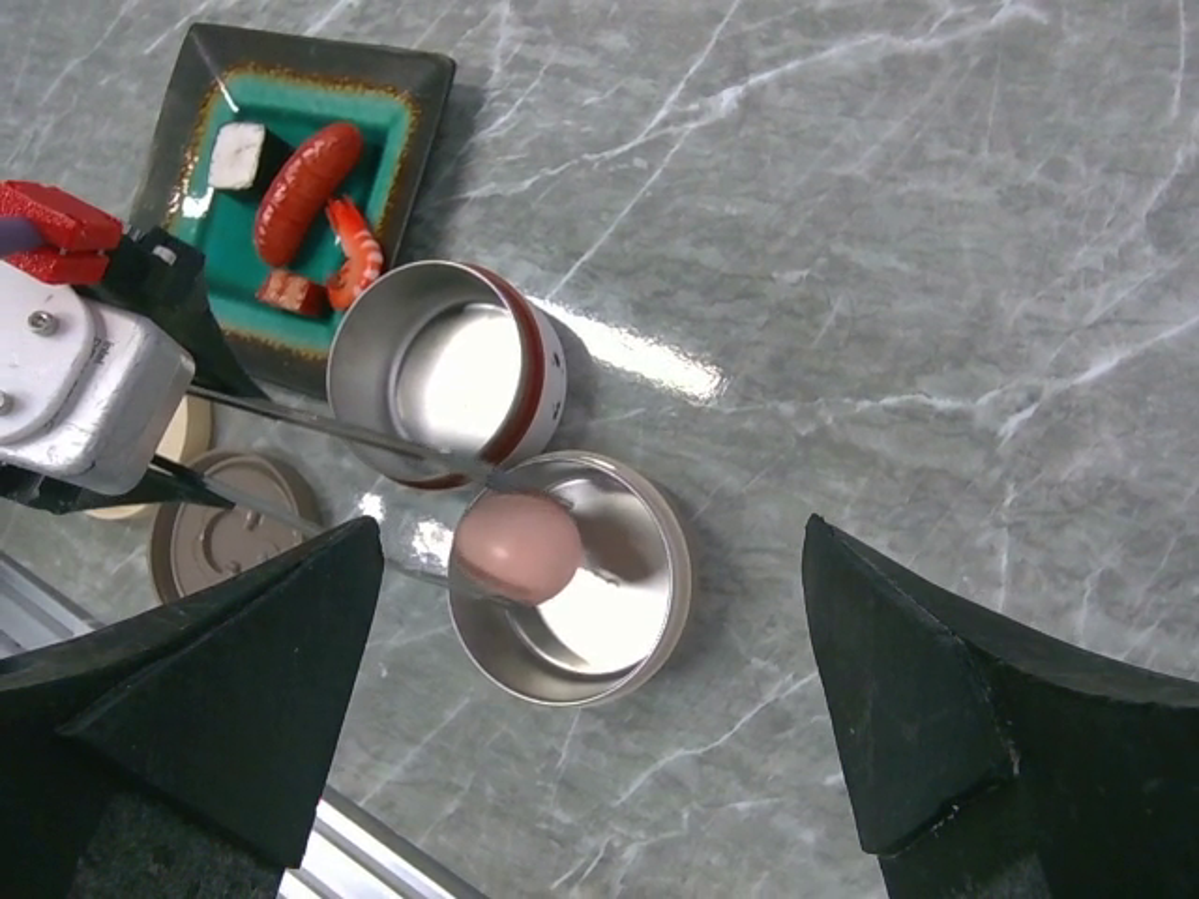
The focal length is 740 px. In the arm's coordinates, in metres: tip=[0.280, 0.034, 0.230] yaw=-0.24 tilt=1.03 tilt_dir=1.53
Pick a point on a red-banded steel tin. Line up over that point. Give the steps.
Red-banded steel tin: pixel (547, 384)
Going straight down, the gripper lands at: (748, 539)
Offset right in the image ≈ -0.090 m
Offset up in the image ≈ 0.074 m
Image right, in the arm's axes = (cos(yaw), sin(yaw)) = (cos(-0.24), sin(-0.24)) = (0.971, -0.238)
Image up, in the arm's axes = (-sin(yaw), cos(yaw)) = (0.238, 0.971)
Move = offset right · image right + offset up · image up = -0.090 · (0.971, -0.238) + 0.074 · (0.238, 0.971) = (-0.070, 0.093) m
New position = tip + move = (0.280, 0.034) + (-0.070, 0.093) = (0.210, 0.127) m
Distance to move = √((-0.070)² + 0.093²) = 0.116 m
Lined up before moving (within 0.02 m)? 0.116 ≥ 0.02, so no
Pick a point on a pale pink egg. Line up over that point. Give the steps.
Pale pink egg: pixel (519, 547)
Going straight down, the gripper lands at: (748, 539)
Offset right in the image ≈ -0.078 m
Offset up in the image ≈ -0.004 m
Image right, in the arm's axes = (cos(yaw), sin(yaw)) = (cos(-0.24), sin(-0.24)) = (0.971, -0.238)
Image up, in the arm's axes = (-sin(yaw), cos(yaw)) = (0.238, 0.971)
Move = offset right · image right + offset up · image up = -0.078 · (0.971, -0.238) + (-0.004) · (0.238, 0.971) = (-0.077, 0.015) m
New position = tip + move = (0.280, 0.034) + (-0.077, 0.015) = (0.203, 0.049) m
Distance to move = √((-0.077)² + 0.015²) = 0.078 m
Lined up before moving (within 0.02 m)? 0.078 ≥ 0.02, so no
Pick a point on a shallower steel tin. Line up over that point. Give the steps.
Shallower steel tin: pixel (630, 618)
Going straight down, the gripper lands at: (748, 539)
Offset right in the image ≈ -0.057 m
Offset up in the image ≈ -0.039 m
Image right, in the arm's axes = (cos(yaw), sin(yaw)) = (cos(-0.24), sin(-0.24)) = (0.971, -0.238)
Image up, in the arm's axes = (-sin(yaw), cos(yaw)) = (0.238, 0.971)
Move = offset right · image right + offset up · image up = -0.057 · (0.971, -0.238) + (-0.039) · (0.238, 0.971) = (-0.065, -0.024) m
New position = tip + move = (0.280, 0.034) + (-0.065, -0.024) = (0.215, 0.010) m
Distance to move = √((-0.065)² + (-0.024)²) = 0.069 m
Lined up before moving (within 0.02 m)? 0.069 ≥ 0.02, so no
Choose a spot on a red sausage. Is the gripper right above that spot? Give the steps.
Red sausage: pixel (311, 186)
Going straight down, the gripper lands at: (748, 539)
Offset right in the image ≈ -0.241 m
Offset up in the image ≈ 0.201 m
Image right, in the arm's axes = (cos(yaw), sin(yaw)) = (cos(-0.24), sin(-0.24)) = (0.971, -0.238)
Image up, in the arm's axes = (-sin(yaw), cos(yaw)) = (0.238, 0.971)
Move = offset right · image right + offset up · image up = -0.241 · (0.971, -0.238) + 0.201 · (0.238, 0.971) = (-0.186, 0.253) m
New position = tip + move = (0.280, 0.034) + (-0.186, 0.253) = (0.094, 0.287) m
Distance to move = √((-0.186)² + 0.253²) = 0.314 m
Lined up (within 0.02 m)? 0.314 ≥ 0.02, so no
